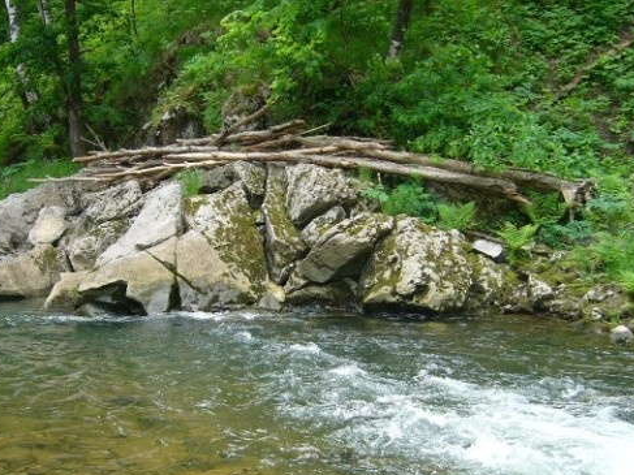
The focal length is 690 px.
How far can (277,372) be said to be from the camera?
749 centimetres

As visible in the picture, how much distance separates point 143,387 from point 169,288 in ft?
12.7

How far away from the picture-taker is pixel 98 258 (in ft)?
39.5

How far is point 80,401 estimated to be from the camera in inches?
259

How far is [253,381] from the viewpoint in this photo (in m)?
7.21

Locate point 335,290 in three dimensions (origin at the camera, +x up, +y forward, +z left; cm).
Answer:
(-86, 1098, -29)

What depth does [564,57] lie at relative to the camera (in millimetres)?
15802

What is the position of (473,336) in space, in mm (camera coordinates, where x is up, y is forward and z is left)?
(-1308, 9109, -2055)

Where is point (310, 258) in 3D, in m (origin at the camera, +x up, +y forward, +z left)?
(-0.33, 10.86, 0.11)

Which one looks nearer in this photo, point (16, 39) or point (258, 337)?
point (258, 337)

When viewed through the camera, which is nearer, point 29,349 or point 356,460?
point 356,460

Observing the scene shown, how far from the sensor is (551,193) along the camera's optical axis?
11879 mm

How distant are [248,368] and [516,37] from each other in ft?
40.2

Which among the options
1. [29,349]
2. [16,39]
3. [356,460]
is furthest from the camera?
[16,39]

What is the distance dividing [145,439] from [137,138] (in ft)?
43.8

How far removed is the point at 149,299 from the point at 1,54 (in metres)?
10.6

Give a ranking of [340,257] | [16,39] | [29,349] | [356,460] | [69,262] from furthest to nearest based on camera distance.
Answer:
1. [16,39]
2. [69,262]
3. [340,257]
4. [29,349]
5. [356,460]

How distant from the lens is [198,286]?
35.8 feet

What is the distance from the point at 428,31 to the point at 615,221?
22.9 feet

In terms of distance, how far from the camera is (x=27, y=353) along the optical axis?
837 centimetres

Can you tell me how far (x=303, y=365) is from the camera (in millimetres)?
7719

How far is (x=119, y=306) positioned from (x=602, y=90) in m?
10.8
